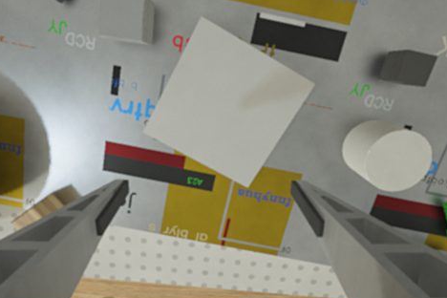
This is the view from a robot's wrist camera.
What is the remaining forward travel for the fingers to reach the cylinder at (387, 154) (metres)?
0.049m.

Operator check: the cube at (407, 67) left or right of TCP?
Right.

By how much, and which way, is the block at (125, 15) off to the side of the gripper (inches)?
Left 2.1in.

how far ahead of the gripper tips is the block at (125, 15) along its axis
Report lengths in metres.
0.058m.

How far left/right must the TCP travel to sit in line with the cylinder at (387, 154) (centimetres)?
Right 11.9cm.

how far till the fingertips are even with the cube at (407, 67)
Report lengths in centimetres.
6.3cm.

